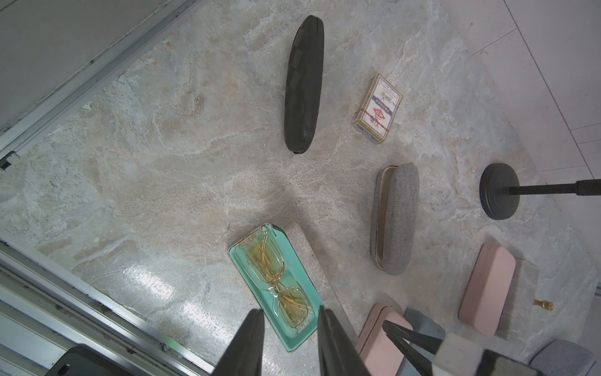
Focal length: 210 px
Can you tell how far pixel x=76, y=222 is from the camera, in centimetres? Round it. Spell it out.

twenty-two centimetres

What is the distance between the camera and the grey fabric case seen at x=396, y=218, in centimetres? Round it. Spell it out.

thirty-one centimetres

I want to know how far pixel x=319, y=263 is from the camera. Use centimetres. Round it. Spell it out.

thirty-two centimetres

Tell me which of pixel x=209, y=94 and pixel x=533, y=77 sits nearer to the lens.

pixel x=209, y=94

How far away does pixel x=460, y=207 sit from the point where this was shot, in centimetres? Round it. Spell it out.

forty-two centimetres

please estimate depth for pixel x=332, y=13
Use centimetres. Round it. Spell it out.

thirty-four centimetres

